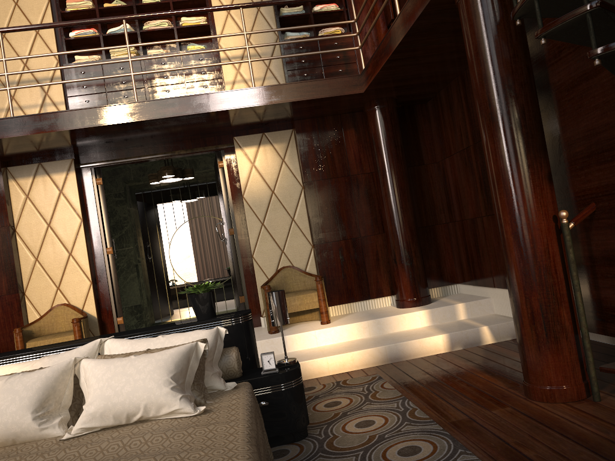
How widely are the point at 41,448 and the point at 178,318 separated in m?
4.95

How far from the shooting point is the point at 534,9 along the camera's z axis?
2277 millimetres

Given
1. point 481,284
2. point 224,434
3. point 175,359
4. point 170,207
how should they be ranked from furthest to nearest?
point 170,207, point 481,284, point 175,359, point 224,434

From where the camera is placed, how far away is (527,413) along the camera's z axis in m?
2.57

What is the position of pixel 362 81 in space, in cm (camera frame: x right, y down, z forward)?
(47, -128, 457)

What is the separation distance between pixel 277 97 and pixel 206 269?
3.13m

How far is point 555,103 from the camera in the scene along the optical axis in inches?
110

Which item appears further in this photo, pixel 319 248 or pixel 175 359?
pixel 319 248

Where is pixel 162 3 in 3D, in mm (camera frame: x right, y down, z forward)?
(-1449, -2265, 5320)

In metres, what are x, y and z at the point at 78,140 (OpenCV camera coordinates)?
(-1.98, -0.78, 4.60)

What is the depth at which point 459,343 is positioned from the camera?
4.09 metres

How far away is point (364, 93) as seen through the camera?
4.61 metres

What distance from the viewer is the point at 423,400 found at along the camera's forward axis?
3.03 metres

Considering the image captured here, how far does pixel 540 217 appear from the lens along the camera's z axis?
2657mm

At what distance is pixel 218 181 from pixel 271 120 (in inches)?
40.7

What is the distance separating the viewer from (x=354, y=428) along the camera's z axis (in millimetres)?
2723

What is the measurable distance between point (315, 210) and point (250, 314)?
2283 millimetres

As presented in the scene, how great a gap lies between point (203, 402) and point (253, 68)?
3.78 meters

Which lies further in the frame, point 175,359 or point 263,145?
point 263,145

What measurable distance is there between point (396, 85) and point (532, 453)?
320cm

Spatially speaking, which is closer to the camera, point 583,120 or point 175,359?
point 175,359

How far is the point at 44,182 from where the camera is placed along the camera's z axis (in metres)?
4.93

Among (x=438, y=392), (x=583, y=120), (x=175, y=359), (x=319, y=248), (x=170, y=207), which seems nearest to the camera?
(x=175, y=359)
